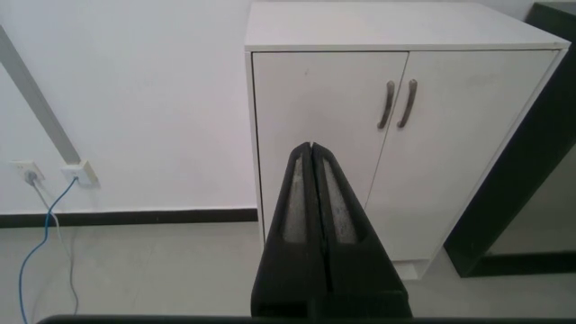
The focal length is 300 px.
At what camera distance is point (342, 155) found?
0.499 m

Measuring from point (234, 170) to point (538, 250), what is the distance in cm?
87.5

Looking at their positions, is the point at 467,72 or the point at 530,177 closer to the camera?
the point at 467,72

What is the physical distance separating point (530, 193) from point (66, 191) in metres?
1.160

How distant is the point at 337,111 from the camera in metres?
0.437

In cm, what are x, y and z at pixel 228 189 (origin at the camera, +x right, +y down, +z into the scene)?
(-17.7, 7.1, 88.8)

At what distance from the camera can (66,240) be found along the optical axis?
0.919m

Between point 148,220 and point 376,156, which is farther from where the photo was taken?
point 148,220

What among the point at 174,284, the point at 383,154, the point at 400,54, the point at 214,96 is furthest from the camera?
the point at 174,284

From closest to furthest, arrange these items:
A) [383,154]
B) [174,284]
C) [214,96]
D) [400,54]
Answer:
[400,54], [383,154], [214,96], [174,284]

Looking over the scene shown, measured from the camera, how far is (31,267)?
0.862m

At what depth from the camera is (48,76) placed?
0.628 m

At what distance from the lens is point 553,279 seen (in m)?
0.868

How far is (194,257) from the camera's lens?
0.885 meters

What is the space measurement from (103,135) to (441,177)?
0.775 m

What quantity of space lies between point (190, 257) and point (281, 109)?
0.647 metres

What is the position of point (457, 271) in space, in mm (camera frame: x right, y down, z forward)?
(491, 304, 843)

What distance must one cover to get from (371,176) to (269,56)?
0.962 ft

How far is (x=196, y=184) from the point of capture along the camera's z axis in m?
0.868

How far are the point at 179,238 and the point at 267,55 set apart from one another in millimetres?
737

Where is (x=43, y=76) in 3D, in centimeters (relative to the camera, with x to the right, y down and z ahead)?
(-52.2, -19.0, 62.8)

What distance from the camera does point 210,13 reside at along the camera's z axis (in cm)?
56.5

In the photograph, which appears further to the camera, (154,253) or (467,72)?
(154,253)
